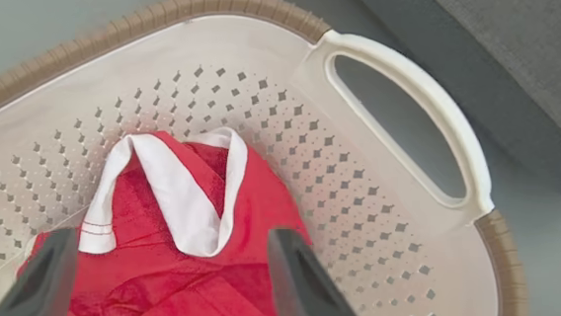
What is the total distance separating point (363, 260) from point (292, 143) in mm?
86

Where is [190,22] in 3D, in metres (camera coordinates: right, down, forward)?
(-0.045, -0.068, 0.246)

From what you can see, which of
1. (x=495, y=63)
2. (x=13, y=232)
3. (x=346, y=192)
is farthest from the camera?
(x=495, y=63)

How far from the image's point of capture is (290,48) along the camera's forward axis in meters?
0.275

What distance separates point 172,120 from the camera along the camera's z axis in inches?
11.74

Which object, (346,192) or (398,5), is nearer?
(346,192)

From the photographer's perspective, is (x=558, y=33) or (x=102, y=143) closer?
(x=102, y=143)

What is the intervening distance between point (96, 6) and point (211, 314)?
274 millimetres

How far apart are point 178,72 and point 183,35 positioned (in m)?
0.026

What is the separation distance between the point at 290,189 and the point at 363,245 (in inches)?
2.36

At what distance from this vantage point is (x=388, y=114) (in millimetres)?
449

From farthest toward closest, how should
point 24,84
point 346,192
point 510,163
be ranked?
point 510,163 > point 346,192 > point 24,84

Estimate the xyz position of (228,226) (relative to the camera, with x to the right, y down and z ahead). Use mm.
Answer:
(-30, 41, 283)

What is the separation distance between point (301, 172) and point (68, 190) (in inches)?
5.89

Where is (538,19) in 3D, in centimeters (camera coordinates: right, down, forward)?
(14.7, -7.9, 32.2)

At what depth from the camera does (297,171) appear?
12.78 inches

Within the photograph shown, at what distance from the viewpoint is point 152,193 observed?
28.1 centimetres

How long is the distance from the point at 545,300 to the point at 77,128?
40.6 centimetres

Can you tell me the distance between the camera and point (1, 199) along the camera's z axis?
0.768ft

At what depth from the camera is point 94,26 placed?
1.263 feet

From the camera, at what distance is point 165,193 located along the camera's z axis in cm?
27.7

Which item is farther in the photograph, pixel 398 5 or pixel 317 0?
pixel 317 0

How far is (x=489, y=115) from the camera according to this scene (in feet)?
1.271
